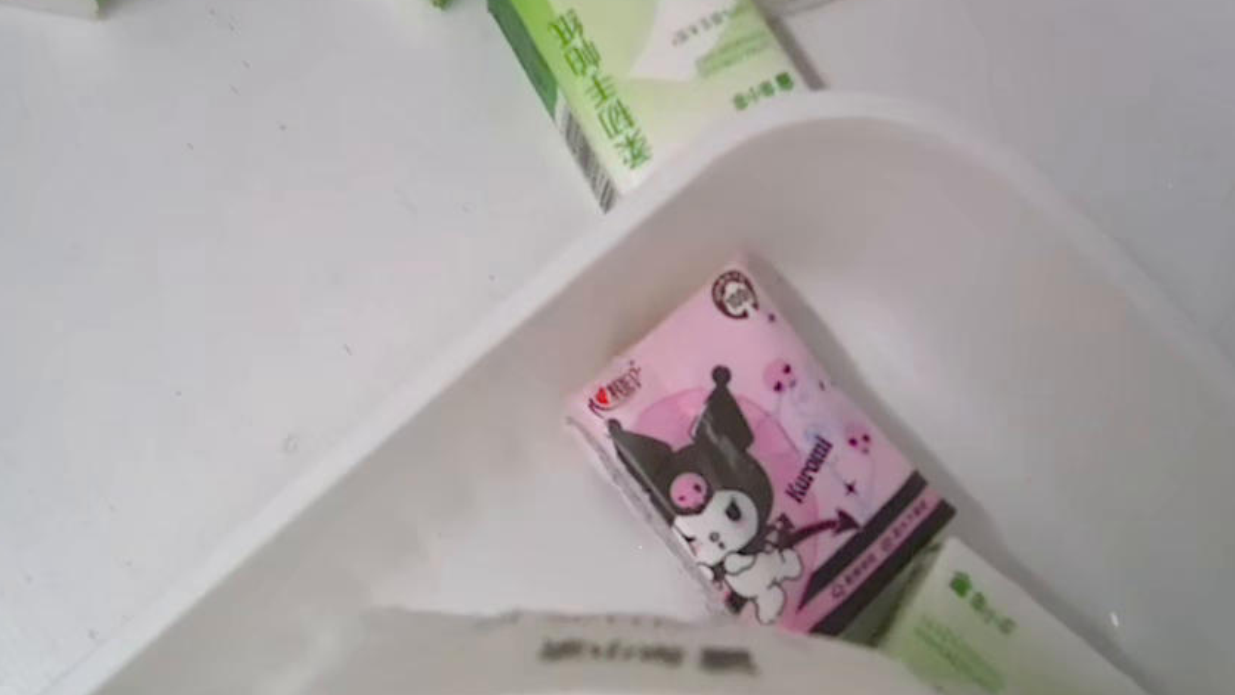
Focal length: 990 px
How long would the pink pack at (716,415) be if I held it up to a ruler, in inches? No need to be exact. 3 inches
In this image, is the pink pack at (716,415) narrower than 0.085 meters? yes
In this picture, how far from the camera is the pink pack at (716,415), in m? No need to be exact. 0.21 meters
